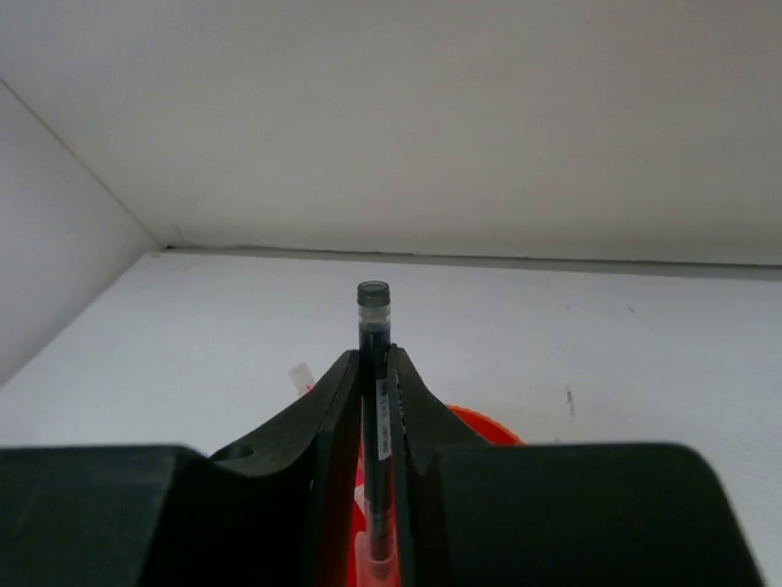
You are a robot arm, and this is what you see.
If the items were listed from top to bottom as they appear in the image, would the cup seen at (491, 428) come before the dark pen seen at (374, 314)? no
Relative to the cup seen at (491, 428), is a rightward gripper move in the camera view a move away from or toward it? toward
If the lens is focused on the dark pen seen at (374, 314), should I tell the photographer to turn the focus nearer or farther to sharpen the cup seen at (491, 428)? farther
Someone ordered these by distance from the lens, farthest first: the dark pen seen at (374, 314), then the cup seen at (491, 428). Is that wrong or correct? wrong
